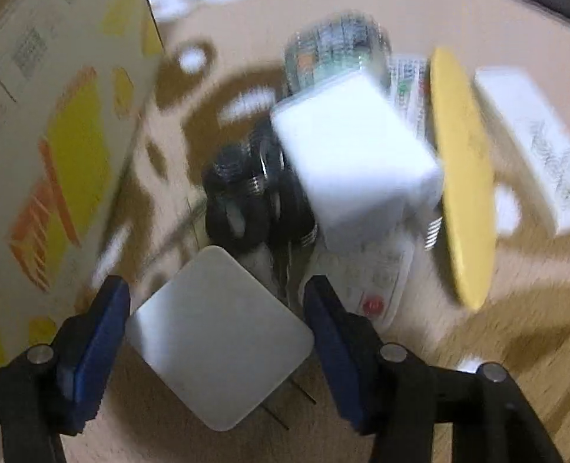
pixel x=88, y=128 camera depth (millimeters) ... 134
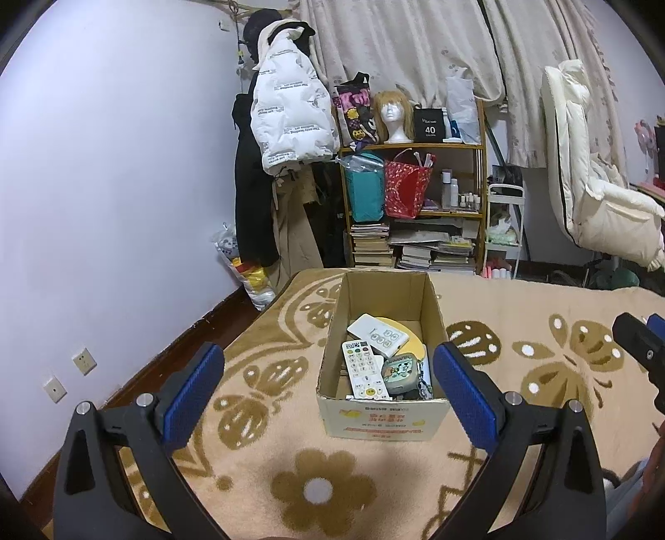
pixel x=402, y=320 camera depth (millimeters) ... 468
